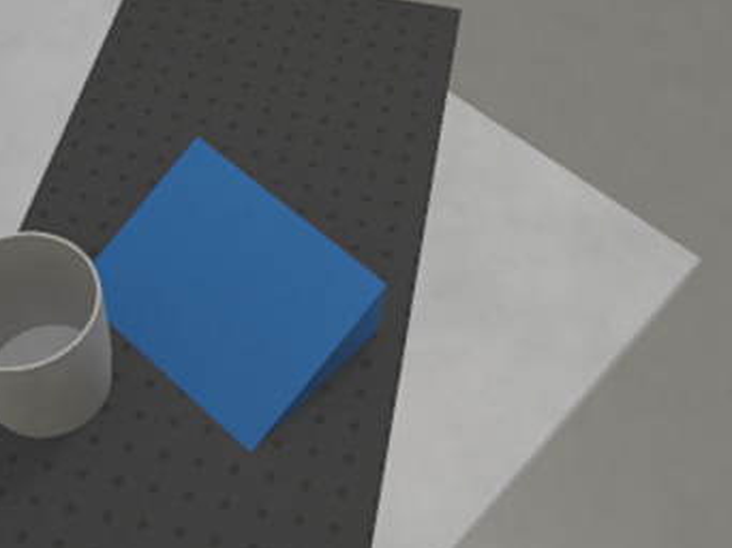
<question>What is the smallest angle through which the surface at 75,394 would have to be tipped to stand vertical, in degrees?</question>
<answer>3</answer>
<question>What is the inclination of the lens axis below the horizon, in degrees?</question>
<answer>57</answer>
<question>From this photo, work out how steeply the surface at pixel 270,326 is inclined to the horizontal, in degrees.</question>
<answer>25</answer>
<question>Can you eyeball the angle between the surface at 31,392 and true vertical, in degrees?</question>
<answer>1</answer>
